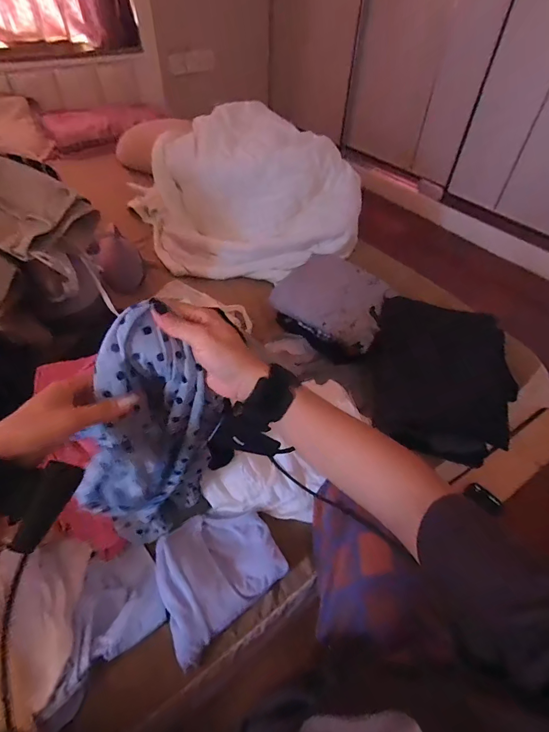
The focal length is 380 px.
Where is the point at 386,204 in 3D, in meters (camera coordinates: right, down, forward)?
(0.546, -0.787, 1.833)

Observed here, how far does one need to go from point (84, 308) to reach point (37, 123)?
4.373 feet

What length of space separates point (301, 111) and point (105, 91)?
103.2 cm

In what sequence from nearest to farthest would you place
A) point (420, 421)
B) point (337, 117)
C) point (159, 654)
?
point (159, 654), point (420, 421), point (337, 117)

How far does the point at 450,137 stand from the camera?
157.1 cm

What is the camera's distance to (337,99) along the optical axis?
6.209 ft

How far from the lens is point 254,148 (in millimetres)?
1013

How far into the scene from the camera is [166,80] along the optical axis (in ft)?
6.83

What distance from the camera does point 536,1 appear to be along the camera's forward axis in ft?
3.74

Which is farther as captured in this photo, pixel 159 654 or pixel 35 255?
pixel 35 255

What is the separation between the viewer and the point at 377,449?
34.5 cm

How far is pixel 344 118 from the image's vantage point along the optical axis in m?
1.93

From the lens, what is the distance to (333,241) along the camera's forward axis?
1.06 m

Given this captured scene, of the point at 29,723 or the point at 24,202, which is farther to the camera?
the point at 24,202

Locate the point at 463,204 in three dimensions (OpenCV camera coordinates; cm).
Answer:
(80.5, -68.8, 160.3)

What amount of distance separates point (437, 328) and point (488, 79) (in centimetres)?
120.1

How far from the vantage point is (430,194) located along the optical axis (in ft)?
5.55

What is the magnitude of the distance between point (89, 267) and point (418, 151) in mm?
1640

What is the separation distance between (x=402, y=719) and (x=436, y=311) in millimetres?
643

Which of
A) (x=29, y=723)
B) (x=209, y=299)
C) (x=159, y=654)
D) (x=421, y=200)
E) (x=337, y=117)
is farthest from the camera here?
(x=337, y=117)

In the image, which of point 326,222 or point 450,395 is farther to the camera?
point 326,222

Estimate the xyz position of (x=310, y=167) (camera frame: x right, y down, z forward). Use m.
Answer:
(0.097, -0.542, 1.028)

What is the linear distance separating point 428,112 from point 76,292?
5.374 ft
